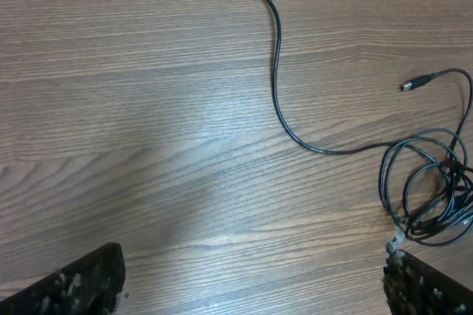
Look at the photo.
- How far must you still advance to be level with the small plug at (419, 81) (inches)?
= 14.9
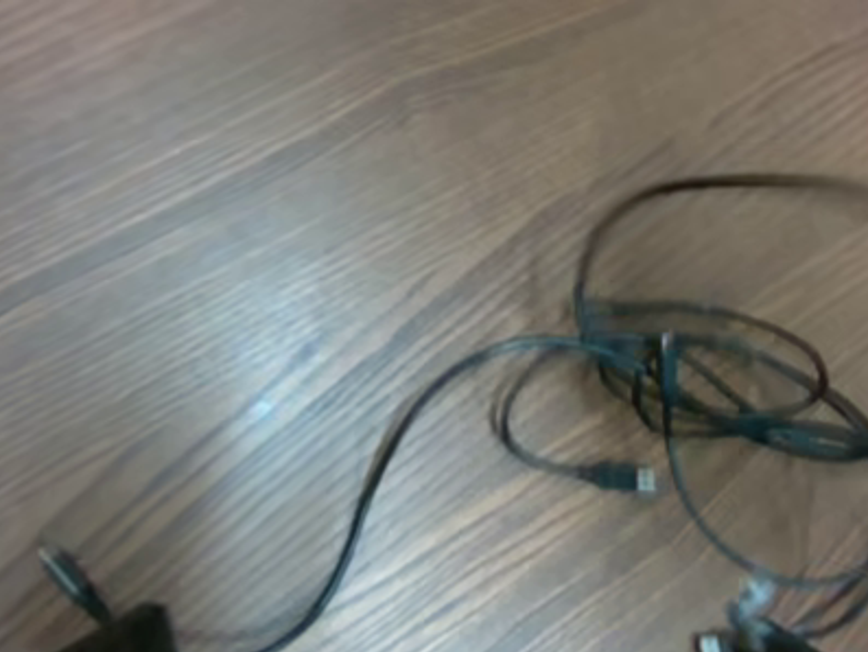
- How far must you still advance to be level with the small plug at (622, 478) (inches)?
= 11.4
